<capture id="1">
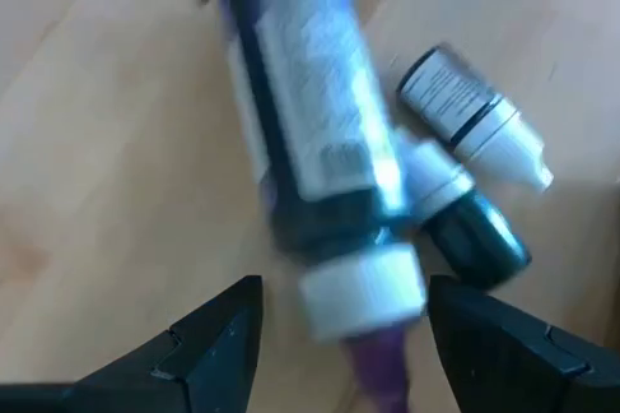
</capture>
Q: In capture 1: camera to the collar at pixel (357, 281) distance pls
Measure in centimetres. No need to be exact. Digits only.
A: 8
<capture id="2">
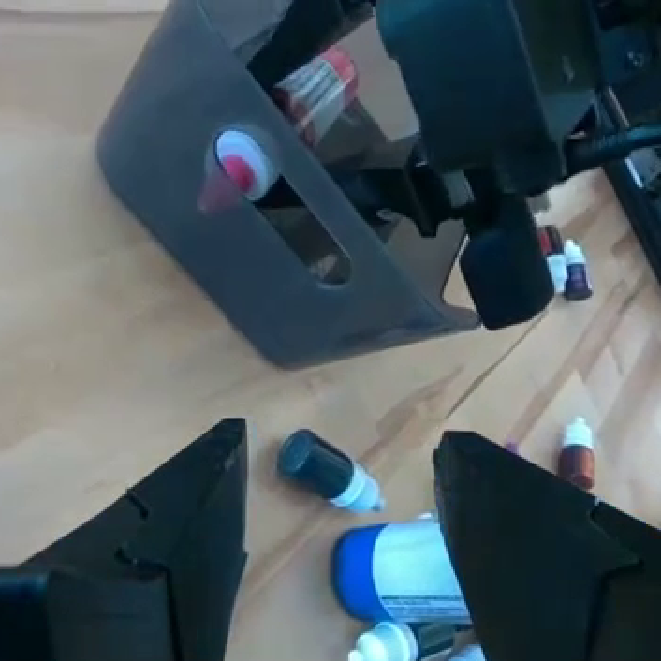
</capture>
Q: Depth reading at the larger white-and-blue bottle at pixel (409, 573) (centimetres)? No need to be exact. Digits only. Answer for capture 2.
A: 20
